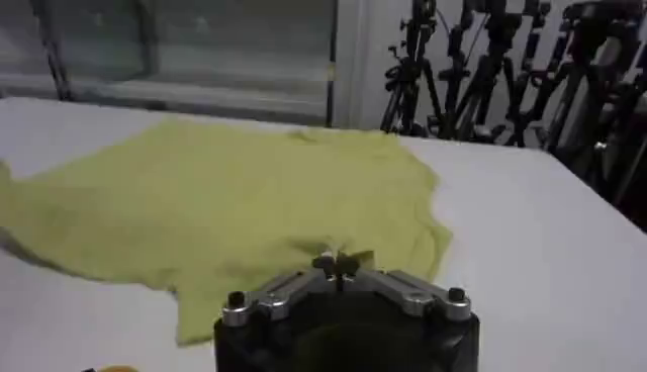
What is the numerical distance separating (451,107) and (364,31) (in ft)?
1.883

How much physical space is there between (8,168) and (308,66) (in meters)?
1.151

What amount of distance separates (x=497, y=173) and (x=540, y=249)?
0.201 m

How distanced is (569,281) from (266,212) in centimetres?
30.8

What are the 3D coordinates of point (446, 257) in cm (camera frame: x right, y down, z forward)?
(11.6, 6.3, 32.7)

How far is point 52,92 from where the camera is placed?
4.226 ft

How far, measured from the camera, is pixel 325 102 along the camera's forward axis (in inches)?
43.58

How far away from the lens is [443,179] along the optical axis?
1.617 feet

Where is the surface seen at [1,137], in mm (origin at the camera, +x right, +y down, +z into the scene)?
(-558, -93, 567)

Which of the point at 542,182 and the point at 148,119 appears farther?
the point at 148,119

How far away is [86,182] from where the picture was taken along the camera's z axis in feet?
1.417

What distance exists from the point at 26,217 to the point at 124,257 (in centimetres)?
14.8

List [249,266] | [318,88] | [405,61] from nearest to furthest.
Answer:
[249,266] → [405,61] → [318,88]

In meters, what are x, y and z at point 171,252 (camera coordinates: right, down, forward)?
(-0.147, 0.056, 0.313)

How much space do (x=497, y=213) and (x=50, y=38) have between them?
1.413 m

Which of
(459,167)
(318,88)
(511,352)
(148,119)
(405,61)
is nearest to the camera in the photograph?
(511,352)

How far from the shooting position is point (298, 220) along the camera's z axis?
370 millimetres

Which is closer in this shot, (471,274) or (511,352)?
(511,352)

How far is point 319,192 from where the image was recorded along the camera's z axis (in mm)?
432

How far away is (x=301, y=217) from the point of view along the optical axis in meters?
0.377

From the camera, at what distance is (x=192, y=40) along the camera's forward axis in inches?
57.80

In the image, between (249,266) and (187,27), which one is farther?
(187,27)

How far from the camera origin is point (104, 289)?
0.886 feet
